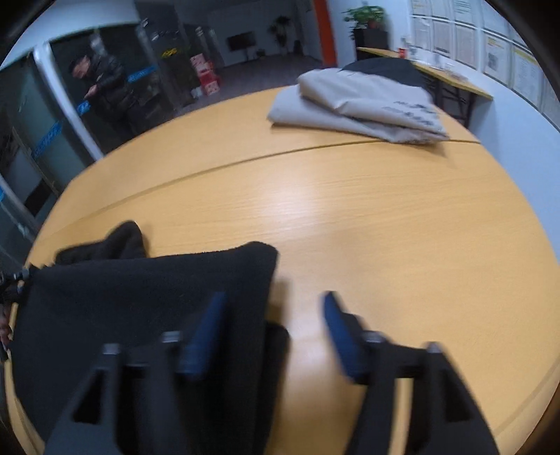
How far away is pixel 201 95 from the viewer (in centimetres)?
380.3

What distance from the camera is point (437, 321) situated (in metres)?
0.114

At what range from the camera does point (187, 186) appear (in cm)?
27.4

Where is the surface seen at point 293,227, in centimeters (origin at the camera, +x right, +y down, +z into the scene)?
(1.8, -0.8, 19.3)

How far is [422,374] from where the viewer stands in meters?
0.048

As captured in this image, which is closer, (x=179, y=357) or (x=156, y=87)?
(x=179, y=357)

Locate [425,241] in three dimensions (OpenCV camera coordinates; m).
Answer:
(0.134, 0.004, 0.154)

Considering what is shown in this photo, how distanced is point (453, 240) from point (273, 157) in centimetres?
23.5

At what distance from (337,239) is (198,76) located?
5027 millimetres

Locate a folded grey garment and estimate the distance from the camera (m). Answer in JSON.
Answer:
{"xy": [353, 105], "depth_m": 0.251}

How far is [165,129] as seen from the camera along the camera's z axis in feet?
1.619

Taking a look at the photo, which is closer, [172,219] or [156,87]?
[172,219]

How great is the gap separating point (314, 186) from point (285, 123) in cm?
16.0

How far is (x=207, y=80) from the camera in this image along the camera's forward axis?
3523 mm

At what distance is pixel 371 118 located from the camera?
9.82 inches

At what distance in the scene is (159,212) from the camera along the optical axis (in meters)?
0.254

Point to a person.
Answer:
(104, 90)

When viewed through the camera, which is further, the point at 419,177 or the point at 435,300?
the point at 419,177

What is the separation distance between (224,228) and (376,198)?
0.512 ft
